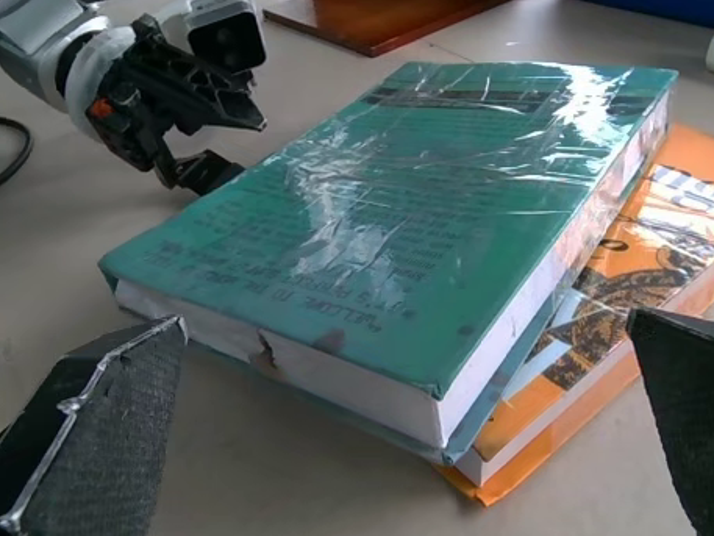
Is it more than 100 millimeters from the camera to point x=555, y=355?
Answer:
yep
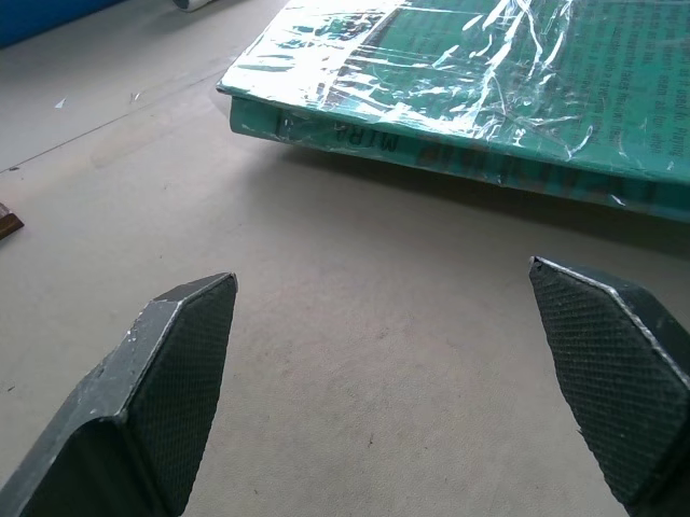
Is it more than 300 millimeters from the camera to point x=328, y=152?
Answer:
nope
